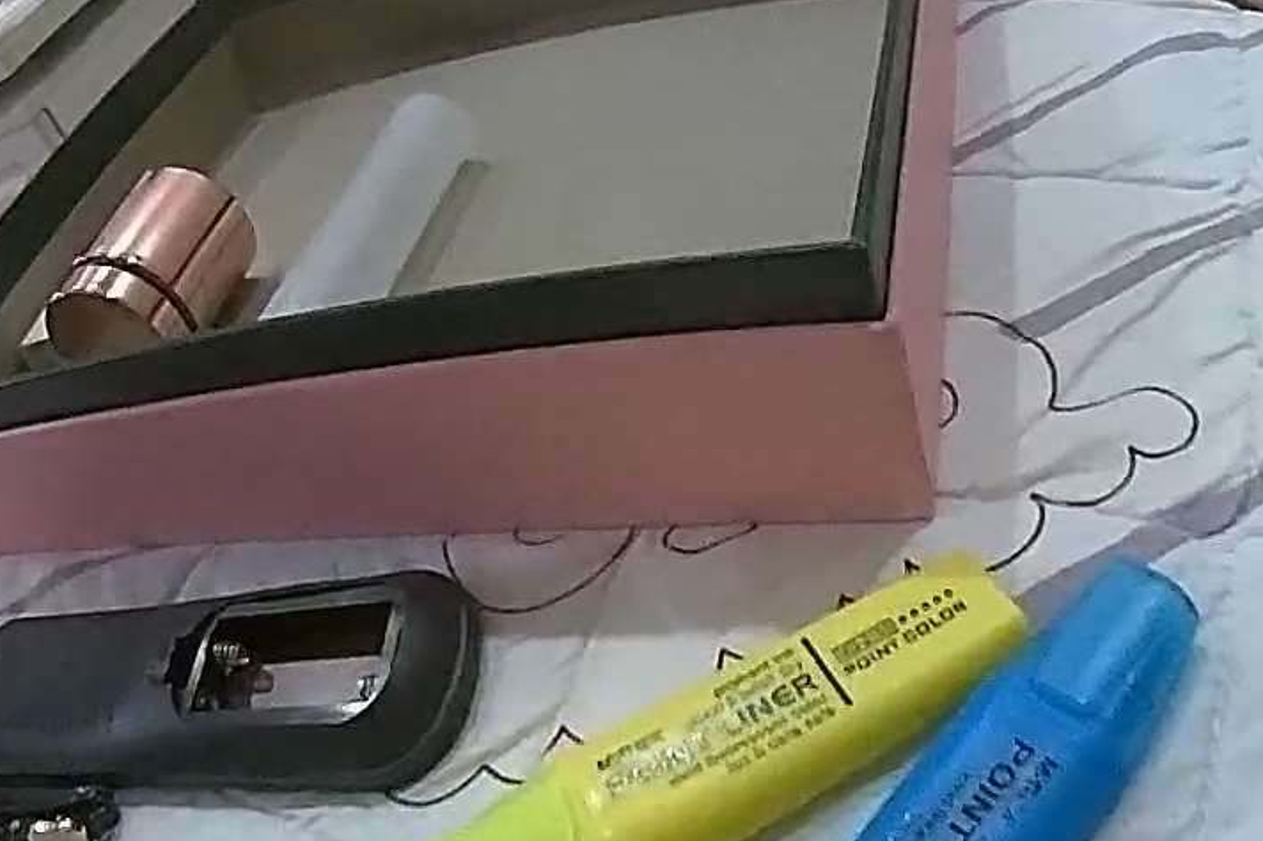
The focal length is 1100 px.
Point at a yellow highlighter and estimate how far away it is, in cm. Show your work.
Pixel: (618, 815)
Opposite edges: (680, 695), (762, 831)
Size in pixels = √((762 − 680)² + (831 − 695)²) = 159 px
Actual size ≈ 2.4 cm
Distance = focal length × actual size / size in pixels = 1100 × 2.4 / 159 = 16.6 cm
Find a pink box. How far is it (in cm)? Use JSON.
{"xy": [756, 375], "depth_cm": 17.1}
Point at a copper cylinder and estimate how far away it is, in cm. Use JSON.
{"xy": [174, 254], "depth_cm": 25.0}
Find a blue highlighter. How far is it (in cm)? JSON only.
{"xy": [1022, 776], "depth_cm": 14.7}
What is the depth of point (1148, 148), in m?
0.240
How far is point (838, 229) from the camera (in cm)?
24.2
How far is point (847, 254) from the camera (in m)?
0.152
